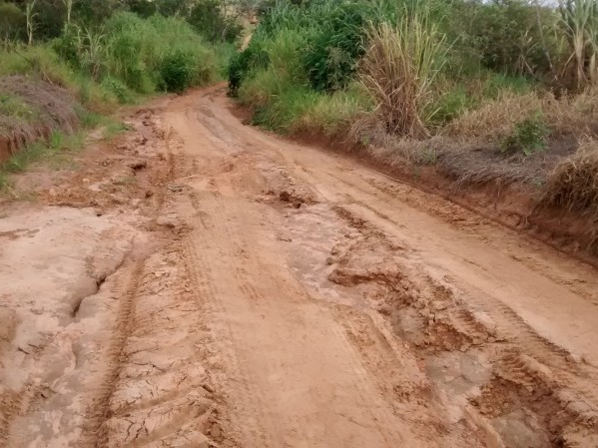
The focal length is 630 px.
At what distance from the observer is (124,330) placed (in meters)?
3.71

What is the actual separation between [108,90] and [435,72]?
7.26 metres

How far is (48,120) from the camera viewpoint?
8.26 metres

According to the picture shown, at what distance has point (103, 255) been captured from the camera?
15.6 feet

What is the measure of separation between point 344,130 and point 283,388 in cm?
584

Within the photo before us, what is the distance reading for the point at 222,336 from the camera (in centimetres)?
353

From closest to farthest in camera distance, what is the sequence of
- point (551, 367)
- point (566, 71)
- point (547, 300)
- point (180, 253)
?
point (551, 367) → point (547, 300) → point (180, 253) → point (566, 71)

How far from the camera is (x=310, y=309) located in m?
3.91

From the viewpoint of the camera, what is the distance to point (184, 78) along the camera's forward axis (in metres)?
16.6

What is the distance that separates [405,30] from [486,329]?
523cm

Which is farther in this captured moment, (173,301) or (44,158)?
(44,158)

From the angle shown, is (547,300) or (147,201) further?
(147,201)

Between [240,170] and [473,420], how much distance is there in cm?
474

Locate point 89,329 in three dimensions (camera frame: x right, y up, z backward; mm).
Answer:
(-1253, -633, -3737)

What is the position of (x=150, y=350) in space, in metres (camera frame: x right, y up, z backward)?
(-0.82, -0.70, -3.44)

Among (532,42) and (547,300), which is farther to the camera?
(532,42)

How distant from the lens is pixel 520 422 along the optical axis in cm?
300

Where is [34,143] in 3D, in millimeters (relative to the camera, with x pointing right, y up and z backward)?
(-3178, 971, -7507)

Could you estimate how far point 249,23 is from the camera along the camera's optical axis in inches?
1213

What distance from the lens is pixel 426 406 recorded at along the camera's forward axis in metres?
3.06

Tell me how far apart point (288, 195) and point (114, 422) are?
3.63m

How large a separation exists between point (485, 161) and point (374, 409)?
12.5ft

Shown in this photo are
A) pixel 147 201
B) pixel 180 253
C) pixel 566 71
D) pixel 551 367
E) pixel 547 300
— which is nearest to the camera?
pixel 551 367
